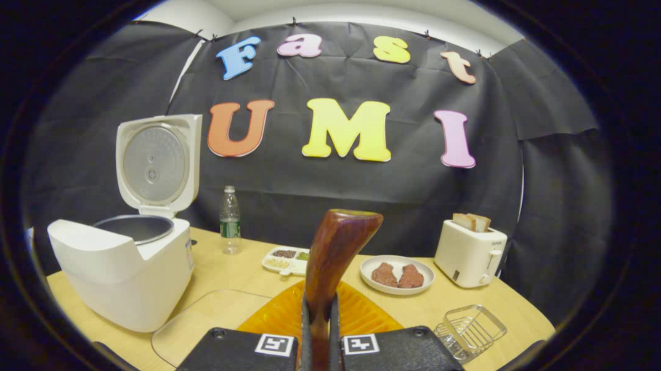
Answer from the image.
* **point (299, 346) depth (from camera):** 5.8 cm
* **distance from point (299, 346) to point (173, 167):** 42.1 cm
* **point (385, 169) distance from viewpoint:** 75.2 cm
